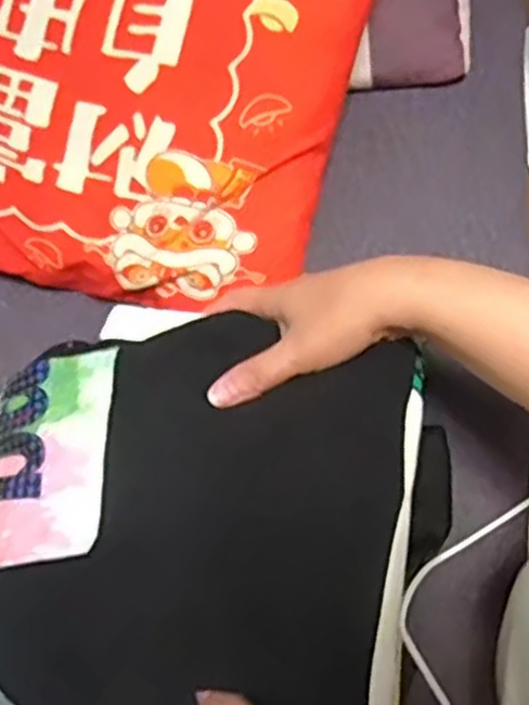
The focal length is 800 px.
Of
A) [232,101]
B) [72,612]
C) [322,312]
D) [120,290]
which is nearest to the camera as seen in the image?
[72,612]

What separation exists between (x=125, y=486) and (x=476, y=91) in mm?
460

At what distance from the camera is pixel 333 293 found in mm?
461

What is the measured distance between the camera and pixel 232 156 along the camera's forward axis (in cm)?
58.9

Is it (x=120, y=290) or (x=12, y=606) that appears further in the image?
(x=120, y=290)

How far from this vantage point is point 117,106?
1.965ft

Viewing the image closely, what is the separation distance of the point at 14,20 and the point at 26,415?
1.106ft

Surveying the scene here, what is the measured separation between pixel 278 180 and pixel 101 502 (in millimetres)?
279

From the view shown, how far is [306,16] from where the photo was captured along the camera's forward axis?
56.8 cm

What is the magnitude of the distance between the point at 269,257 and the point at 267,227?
0.077 ft

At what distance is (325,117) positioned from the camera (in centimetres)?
59.8

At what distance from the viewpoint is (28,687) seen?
403 mm

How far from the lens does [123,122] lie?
598 mm

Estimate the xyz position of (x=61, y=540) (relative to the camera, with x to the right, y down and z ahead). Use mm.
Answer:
(-107, 99, 438)

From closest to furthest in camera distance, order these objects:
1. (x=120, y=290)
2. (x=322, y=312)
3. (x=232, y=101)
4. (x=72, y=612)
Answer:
1. (x=72, y=612)
2. (x=322, y=312)
3. (x=232, y=101)
4. (x=120, y=290)

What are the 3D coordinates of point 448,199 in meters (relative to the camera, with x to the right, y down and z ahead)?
(0.157, -0.131, 0.663)

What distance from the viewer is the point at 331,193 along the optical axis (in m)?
0.667

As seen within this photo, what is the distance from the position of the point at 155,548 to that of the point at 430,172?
0.394 m

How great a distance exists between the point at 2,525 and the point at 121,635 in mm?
102

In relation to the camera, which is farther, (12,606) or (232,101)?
(232,101)

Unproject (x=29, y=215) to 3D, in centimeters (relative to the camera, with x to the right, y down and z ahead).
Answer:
(-18.3, -10.9, 64.1)

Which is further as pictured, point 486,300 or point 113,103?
point 113,103

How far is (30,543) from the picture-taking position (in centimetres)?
44.4
